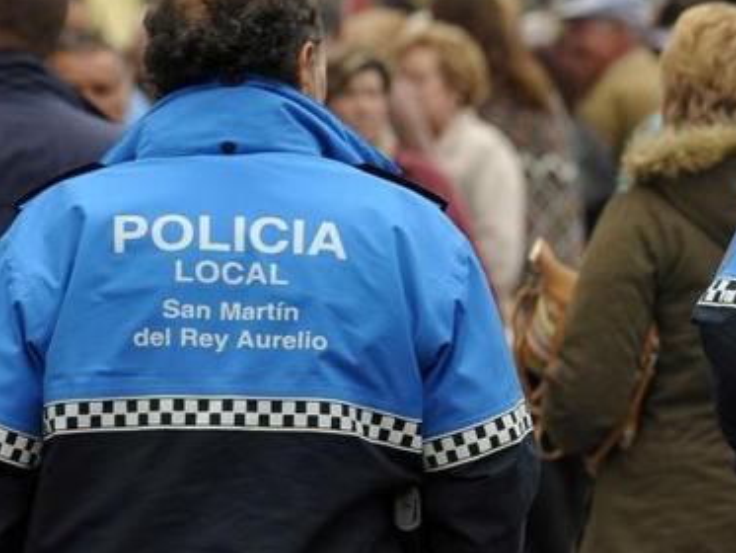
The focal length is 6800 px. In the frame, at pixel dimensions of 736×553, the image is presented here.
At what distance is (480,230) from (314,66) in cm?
1278

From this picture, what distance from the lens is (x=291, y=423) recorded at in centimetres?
948

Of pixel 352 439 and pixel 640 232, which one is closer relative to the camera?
pixel 352 439

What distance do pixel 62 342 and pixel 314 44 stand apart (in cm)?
82

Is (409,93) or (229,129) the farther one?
(409,93)

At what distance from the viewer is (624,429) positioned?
1413 centimetres

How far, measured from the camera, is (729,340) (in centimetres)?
1007

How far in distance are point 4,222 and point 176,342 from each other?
3.92 meters

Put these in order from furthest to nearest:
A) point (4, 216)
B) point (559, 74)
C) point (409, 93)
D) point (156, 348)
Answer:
point (559, 74), point (409, 93), point (4, 216), point (156, 348)

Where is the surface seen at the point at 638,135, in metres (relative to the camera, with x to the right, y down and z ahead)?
(0.60, -0.31, 14.99)

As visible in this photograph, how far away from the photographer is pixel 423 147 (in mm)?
22955

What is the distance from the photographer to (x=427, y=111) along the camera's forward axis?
75.7 feet

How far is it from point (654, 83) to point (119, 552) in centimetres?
1768

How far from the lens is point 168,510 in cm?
945

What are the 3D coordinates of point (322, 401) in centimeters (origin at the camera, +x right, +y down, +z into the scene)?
(-6, 18, 952)

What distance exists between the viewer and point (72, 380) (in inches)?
375

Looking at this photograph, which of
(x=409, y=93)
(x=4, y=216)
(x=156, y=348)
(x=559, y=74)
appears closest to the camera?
(x=156, y=348)

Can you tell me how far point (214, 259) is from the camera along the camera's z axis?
951 centimetres

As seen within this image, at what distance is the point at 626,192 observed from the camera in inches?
557

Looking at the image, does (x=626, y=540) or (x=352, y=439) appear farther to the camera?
(x=626, y=540)

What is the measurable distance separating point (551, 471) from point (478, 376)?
13.8 meters

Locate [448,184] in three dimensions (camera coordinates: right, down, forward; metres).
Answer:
(0.26, -0.29, 21.50)

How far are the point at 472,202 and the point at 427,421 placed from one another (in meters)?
13.2
